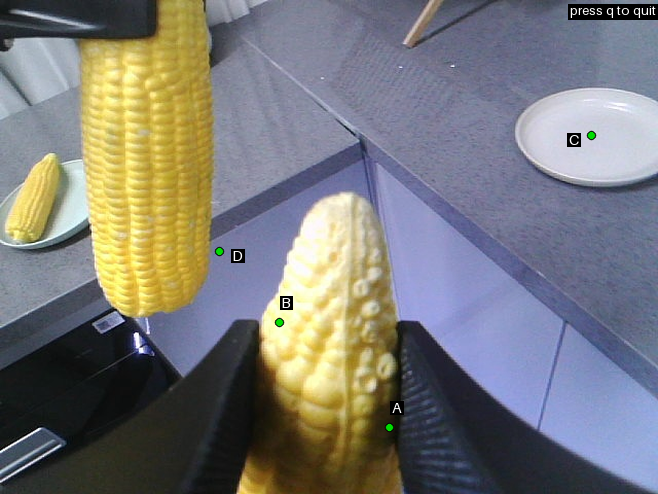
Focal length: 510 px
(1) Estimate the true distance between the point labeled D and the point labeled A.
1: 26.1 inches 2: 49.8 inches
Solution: 1
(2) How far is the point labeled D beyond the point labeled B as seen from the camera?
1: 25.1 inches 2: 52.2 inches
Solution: 1
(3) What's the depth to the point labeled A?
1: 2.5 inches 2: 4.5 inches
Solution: 2
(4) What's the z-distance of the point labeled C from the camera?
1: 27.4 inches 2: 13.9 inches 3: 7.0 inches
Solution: 1
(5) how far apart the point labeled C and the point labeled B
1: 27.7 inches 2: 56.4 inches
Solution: 1
